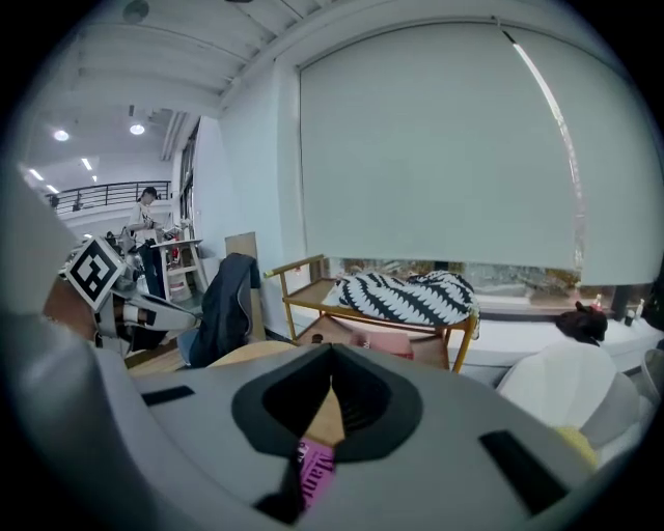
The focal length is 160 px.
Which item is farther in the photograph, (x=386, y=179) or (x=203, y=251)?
(x=203, y=251)

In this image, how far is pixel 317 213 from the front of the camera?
3.391 feet

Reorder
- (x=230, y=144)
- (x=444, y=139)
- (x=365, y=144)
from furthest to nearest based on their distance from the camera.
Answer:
(x=230, y=144) > (x=365, y=144) > (x=444, y=139)

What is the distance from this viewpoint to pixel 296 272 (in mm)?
1053

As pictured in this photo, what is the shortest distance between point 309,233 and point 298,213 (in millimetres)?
171

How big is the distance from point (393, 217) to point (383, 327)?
57.9 centimetres

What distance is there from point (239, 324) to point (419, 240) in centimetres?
101.4

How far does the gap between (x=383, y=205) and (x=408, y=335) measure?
26.57 inches

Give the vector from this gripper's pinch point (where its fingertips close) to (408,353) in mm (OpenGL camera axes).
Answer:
(272, -261, -394)

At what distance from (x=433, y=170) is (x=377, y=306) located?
742 mm

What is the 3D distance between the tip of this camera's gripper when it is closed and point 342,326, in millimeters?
728

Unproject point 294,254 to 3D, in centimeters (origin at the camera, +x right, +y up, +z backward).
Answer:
(-29.2, 9.0, -106.9)

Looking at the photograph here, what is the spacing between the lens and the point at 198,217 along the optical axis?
1.93m

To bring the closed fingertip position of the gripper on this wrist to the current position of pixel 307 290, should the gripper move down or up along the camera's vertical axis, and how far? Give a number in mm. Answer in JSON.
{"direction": "down", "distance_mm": 55}

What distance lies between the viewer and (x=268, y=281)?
1172 millimetres

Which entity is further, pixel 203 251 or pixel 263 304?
pixel 203 251

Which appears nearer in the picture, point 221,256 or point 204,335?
point 204,335

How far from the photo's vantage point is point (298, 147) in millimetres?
988

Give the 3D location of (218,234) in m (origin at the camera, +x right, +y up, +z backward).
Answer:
(-1.370, 0.381, -1.551)

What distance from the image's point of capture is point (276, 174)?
898 mm

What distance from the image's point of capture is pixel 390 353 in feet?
1.69

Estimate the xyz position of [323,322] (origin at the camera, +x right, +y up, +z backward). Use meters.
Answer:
(-0.069, -0.296, -0.818)

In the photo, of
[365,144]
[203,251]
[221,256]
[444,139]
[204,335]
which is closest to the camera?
[444,139]

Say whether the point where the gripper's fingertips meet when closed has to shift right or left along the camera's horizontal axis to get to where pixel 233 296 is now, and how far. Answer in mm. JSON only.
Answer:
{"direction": "left", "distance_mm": 487}

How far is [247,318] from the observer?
75.0 centimetres

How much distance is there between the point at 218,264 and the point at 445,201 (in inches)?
85.55

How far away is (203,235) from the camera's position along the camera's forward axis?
187.7 cm
